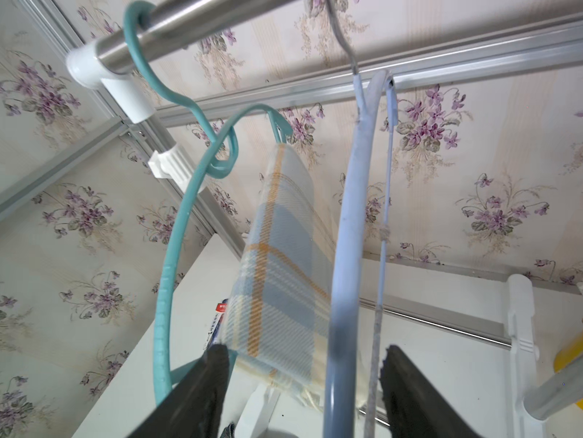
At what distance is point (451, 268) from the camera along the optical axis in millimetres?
509

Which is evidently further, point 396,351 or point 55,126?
point 55,126

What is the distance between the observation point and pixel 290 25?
0.351 m

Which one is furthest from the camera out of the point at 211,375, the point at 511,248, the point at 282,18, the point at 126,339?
the point at 126,339

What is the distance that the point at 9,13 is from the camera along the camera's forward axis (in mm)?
446

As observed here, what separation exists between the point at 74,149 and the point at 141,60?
1.615ft

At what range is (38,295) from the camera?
519 mm

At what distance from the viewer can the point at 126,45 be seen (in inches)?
6.82

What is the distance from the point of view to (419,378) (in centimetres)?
7.1

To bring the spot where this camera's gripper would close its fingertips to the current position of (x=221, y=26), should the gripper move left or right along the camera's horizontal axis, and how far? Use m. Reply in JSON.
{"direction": "left", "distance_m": 0.043}

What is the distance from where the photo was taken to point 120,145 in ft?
2.027

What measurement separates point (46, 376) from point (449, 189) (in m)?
0.880

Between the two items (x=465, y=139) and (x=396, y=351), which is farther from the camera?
(x=465, y=139)

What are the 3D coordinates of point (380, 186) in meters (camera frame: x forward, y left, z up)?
(0.472, -0.175, 0.059)

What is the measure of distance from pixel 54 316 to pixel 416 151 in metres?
0.787

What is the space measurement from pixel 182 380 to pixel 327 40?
1.304 ft

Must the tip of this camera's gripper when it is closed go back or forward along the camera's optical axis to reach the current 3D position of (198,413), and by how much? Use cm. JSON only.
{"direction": "back", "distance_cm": 2.0}

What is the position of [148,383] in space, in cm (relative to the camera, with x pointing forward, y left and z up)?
(55.4, 31.6, -33.8)

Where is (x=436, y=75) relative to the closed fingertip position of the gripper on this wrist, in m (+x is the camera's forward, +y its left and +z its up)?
(0.180, -0.163, 0.203)

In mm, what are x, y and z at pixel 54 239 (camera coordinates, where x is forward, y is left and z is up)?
(533, 497, -40)

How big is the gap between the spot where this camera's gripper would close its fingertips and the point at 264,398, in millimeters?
397

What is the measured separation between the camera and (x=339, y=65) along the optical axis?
0.358 meters

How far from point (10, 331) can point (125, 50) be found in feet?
2.012

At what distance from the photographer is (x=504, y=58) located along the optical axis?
24.3 cm

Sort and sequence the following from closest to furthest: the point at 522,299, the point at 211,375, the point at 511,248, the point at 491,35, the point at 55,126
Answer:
the point at 211,375
the point at 491,35
the point at 522,299
the point at 511,248
the point at 55,126

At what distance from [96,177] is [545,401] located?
84.4cm

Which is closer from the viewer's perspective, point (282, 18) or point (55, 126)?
point (282, 18)
